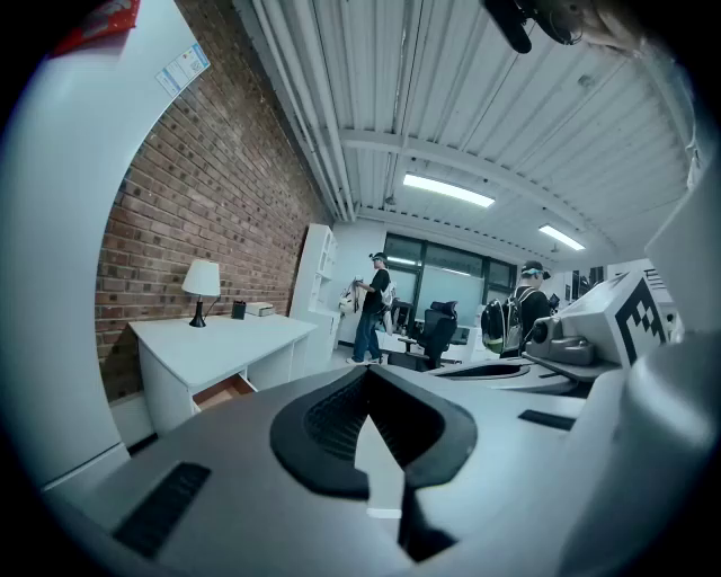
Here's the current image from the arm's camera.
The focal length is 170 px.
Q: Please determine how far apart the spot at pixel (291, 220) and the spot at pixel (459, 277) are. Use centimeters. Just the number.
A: 358.5
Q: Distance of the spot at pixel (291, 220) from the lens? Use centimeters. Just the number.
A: 176.6
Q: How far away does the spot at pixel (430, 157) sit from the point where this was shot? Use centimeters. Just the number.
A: 150.6
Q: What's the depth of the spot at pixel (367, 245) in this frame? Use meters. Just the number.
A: 3.349
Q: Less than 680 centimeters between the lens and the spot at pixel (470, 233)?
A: Yes.
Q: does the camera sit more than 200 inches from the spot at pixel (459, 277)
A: No.
